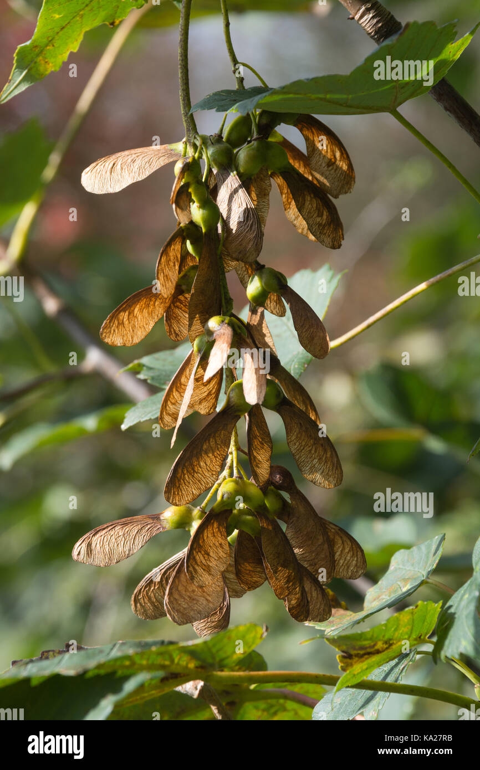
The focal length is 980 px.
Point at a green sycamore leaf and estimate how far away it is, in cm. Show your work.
Pixel: (390, 586)
Opposite edges: (317, 637), (444, 540)
Apparent size = sqrt((444 - 317)**2 + (637 - 540)**2) = 160 px
Physical size ~ 5.1 cm
Distance = focal length * physical size / apparent size = 980 * 5.1 / 160 = 31.2 cm
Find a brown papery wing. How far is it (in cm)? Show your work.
Pixel: (205, 288)
Opposite edges: (193, 342), (213, 233)
Apparent size = sqrt((213 - 193)**2 + (342 - 233)**2) = 111 px
Physical size ~ 3.1 cm
Distance = focal length * physical size / apparent size = 980 * 3.1 / 111 = 27.4 cm
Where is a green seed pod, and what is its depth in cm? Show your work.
Pixel: (240, 494)
Opposite edges: (218, 491), (263, 498)
Apparent size = sqrt((263 - 218)**2 + (498 - 491)**2) = 46 px
Physical size ~ 1.2 cm
Distance = focal length * physical size / apparent size = 980 * 1.2 / 46 = 25.6 cm
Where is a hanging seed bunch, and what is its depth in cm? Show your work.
Pixel: (197, 384)
Opposite edges: (223, 627), (235, 118)
Apparent size = sqrt((235 - 223)**2 + (627 - 118)**2) = 509 px
Physical size ~ 14.4 cm
Distance = focal length * physical size / apparent size = 980 * 14.4 / 509 = 27.7 cm
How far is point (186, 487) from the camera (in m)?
0.27
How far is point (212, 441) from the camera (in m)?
0.27
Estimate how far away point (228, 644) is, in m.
0.28
